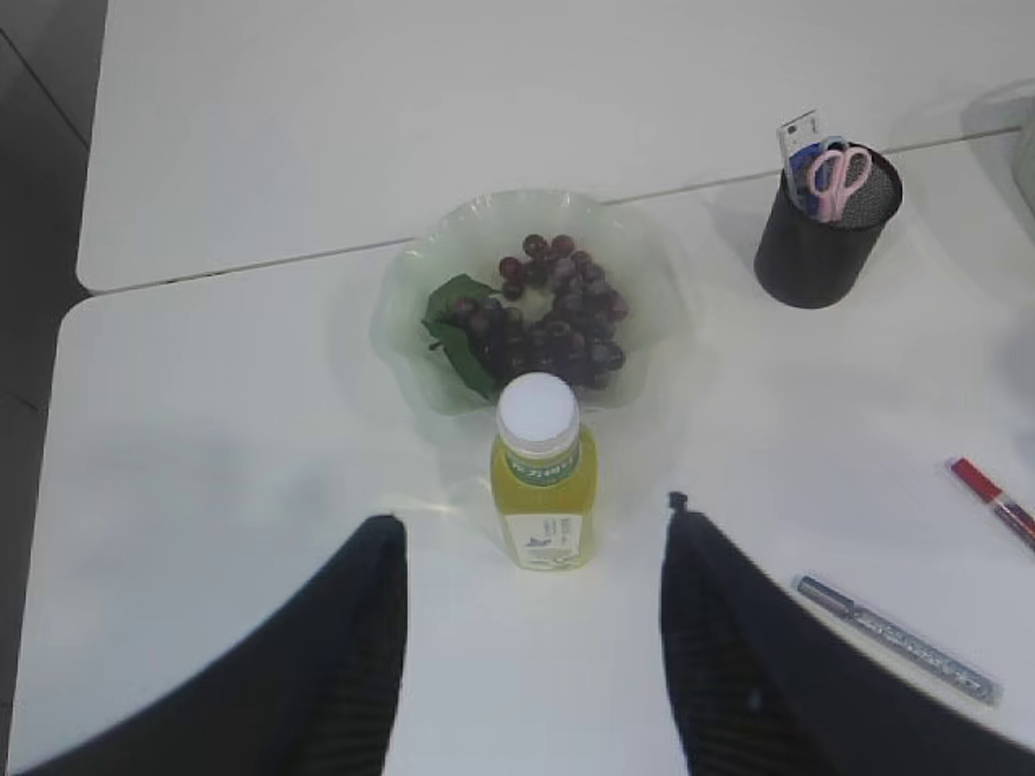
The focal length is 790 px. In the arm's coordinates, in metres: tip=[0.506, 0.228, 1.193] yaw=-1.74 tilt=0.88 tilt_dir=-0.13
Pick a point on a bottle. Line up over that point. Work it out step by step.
Bottle: at (544, 497)
Where the gripper would land: (557, 753)
Error right in the picture ~ -0.004 m
Error up in the picture ~ 0.116 m
Picture right, in the arm's axes = (cos(yaw), sin(yaw)) = (cos(-1.74), sin(-1.74)) = (-0.168, -0.986)
Picture up, in the arm's axes = (-sin(yaw), cos(yaw)) = (0.986, -0.168)
Move = error right * picture right + error up * picture up = -0.004 * (-0.168, -0.986) + 0.116 * (0.986, -0.168) = (0.115, -0.016) m
Target = tip + move = (0.506, 0.228) + (0.115, -0.016) = (0.621, 0.212) m
Distance to move = sqrt(0.115**2 + (-0.016)**2) = 0.116 m
Lined up to begin with (within 0.02 m)? 0.116 >= 0.02, so no
